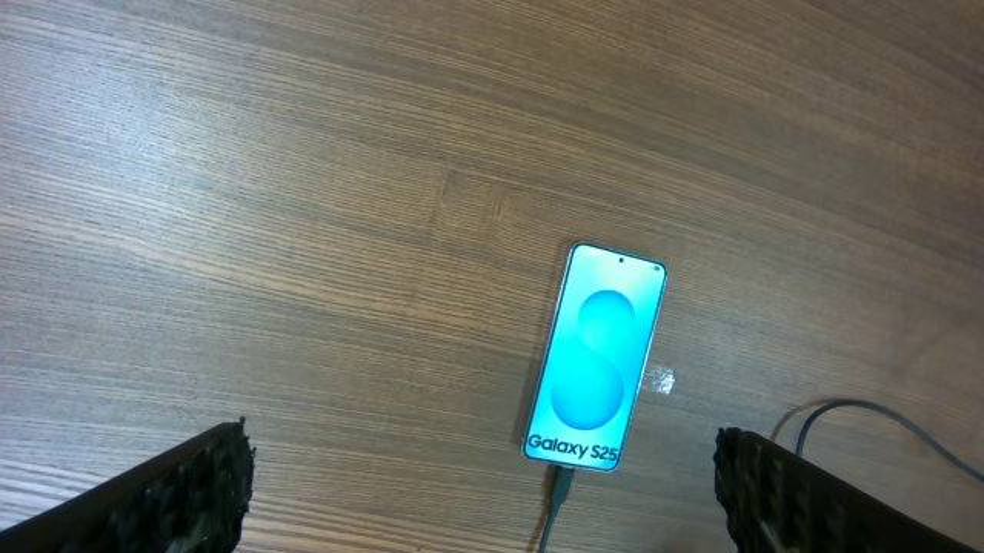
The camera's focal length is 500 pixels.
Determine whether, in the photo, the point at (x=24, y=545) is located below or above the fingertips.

below

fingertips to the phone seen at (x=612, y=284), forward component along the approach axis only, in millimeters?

222 millimeters

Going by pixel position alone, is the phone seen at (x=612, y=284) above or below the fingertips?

above

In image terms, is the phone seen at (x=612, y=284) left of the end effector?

no

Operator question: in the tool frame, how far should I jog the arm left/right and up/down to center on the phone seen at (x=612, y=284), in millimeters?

right by 78 millimeters, then down by 76 millimeters

